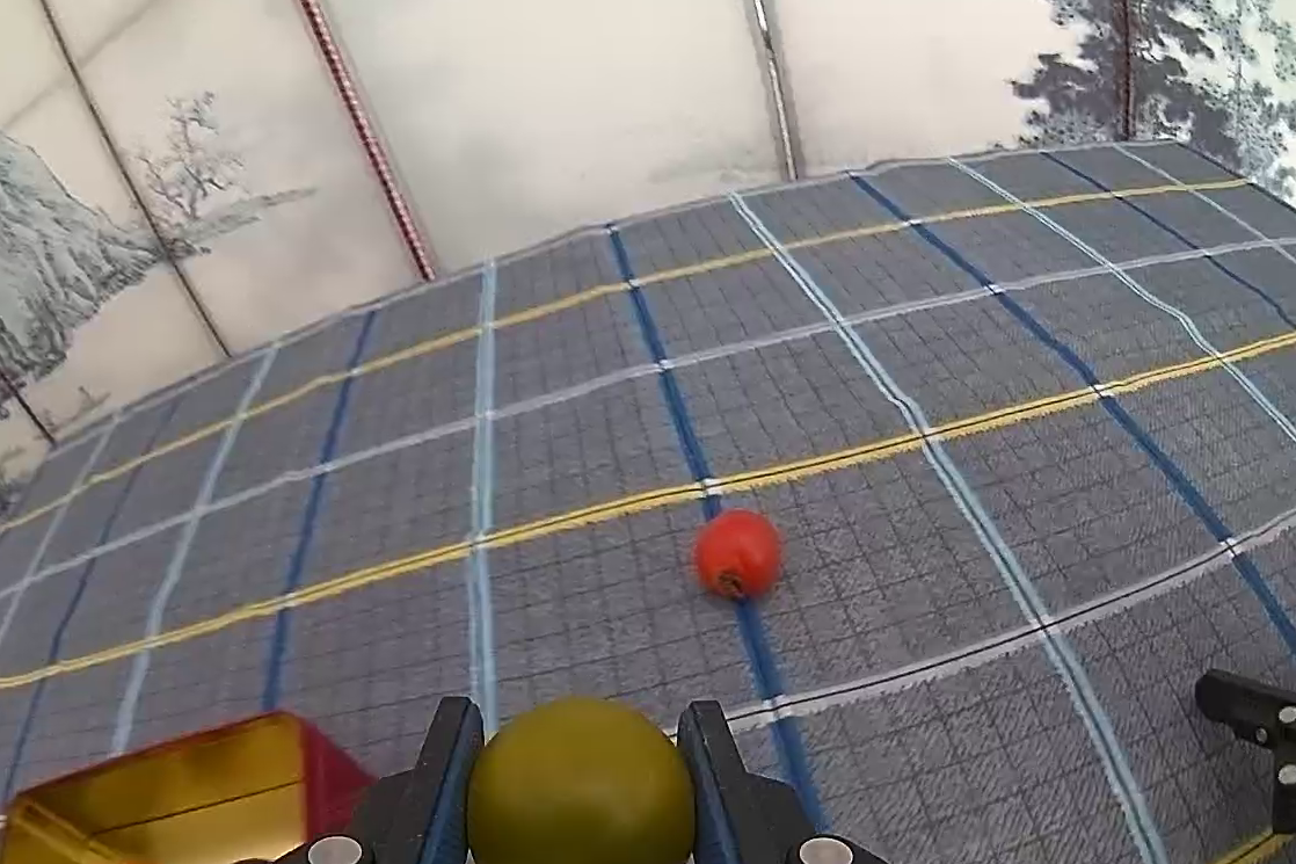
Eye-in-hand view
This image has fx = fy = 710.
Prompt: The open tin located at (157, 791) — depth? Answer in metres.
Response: 0.240 m

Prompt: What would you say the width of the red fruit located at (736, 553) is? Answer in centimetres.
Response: 3.4 cm

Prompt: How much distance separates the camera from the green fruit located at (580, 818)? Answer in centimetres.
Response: 9.2 cm

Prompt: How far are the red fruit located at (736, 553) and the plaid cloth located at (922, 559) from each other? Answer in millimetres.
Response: 75 mm

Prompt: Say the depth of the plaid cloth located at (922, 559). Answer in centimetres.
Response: 25.0 cm

